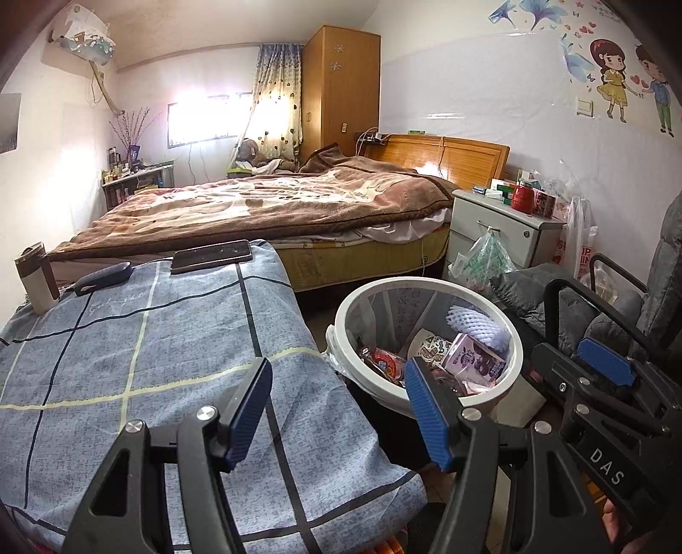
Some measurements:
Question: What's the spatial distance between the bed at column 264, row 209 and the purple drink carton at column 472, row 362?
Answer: 92.2 cm

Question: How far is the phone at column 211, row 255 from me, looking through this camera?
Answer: 44.8 cm

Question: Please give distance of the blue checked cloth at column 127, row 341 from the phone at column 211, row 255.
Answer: 23.6 cm

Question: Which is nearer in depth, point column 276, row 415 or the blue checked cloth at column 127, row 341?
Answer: point column 276, row 415

